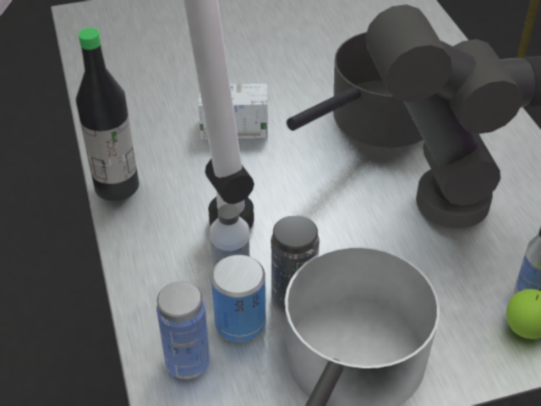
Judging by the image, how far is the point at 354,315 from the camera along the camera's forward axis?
4.002 ft

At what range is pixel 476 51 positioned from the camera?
1.172 m

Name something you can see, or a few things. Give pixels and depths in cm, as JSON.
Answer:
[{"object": "jar", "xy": [291, 251], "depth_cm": 114.2}, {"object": "bottle", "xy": [229, 234], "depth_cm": 120.2}]

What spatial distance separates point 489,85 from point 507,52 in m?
2.121

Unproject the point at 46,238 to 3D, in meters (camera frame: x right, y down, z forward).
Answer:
(-0.655, 0.105, 2.466)

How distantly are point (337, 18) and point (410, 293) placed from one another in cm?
80.0

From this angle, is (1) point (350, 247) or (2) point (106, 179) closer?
(1) point (350, 247)

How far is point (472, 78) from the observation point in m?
1.138

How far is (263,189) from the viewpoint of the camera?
1.414 m

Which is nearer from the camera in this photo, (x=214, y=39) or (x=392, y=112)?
(x=214, y=39)

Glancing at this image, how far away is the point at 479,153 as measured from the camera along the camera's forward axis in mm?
1271

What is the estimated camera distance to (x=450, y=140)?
1236 millimetres

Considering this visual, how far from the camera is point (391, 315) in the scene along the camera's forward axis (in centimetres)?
121.9

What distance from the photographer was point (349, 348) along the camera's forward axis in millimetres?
1179

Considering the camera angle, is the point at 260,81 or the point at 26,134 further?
the point at 26,134

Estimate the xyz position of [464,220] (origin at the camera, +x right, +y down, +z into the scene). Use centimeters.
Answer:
(30.6, 2.7, 133.0)

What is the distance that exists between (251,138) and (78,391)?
0.944 meters

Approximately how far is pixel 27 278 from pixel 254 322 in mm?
1363
